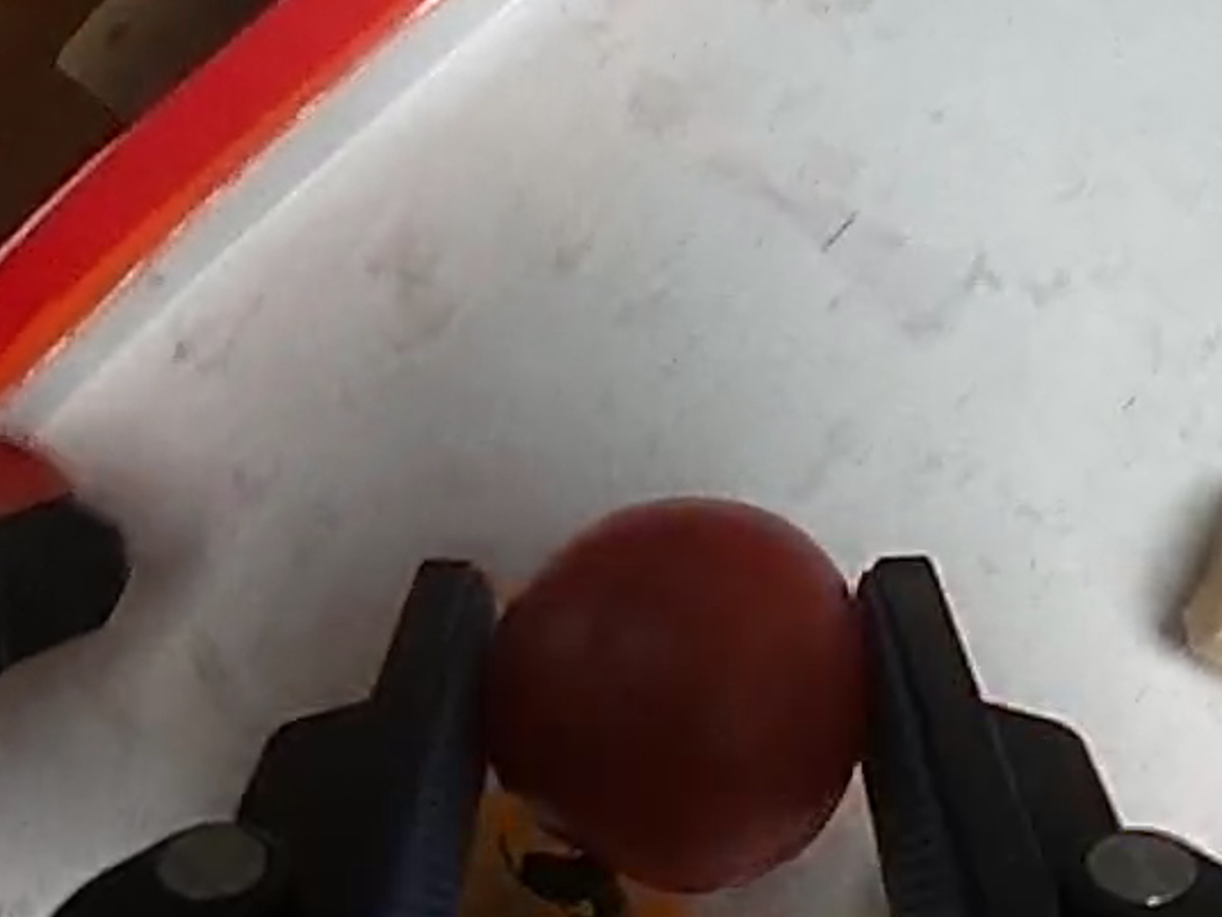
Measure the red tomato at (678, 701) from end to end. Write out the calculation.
Actual size ≈ 3.0 cm
Endpoints: (559, 829), (820, 551)
Apparent size = √((820 - 559)² + (829 - 551)²) = 381 px
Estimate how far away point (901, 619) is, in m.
0.10
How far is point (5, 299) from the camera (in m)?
0.21
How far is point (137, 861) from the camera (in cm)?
7.5
